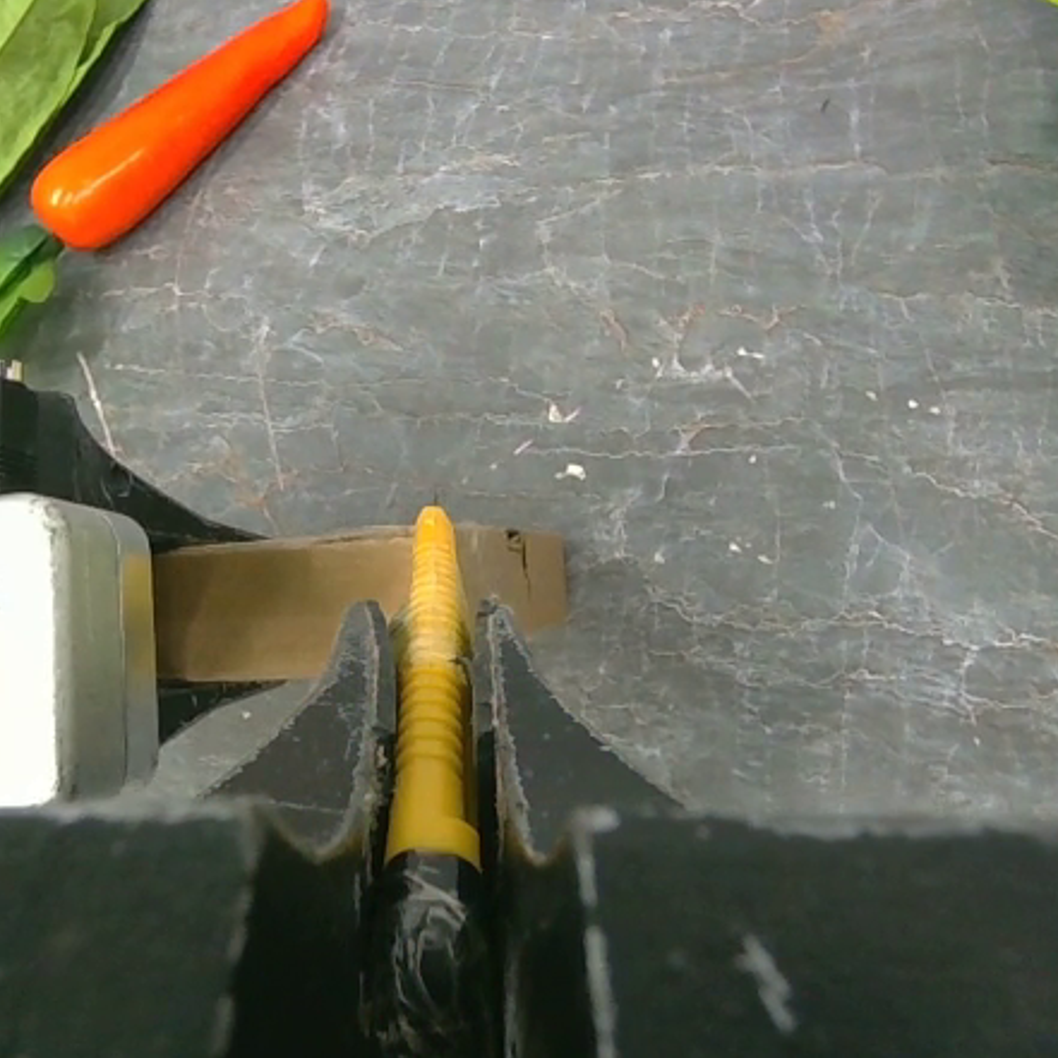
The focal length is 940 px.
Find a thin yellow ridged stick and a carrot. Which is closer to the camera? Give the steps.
Thin yellow ridged stick: pixel (433, 790), depth ~ 9.8 cm
Carrot: pixel (128, 166), depth ~ 43.6 cm
Depths: 9.8 < 43.6
Closer: thin yellow ridged stick
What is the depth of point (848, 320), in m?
0.334
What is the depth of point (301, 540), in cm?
22.6
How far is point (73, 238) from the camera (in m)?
0.442
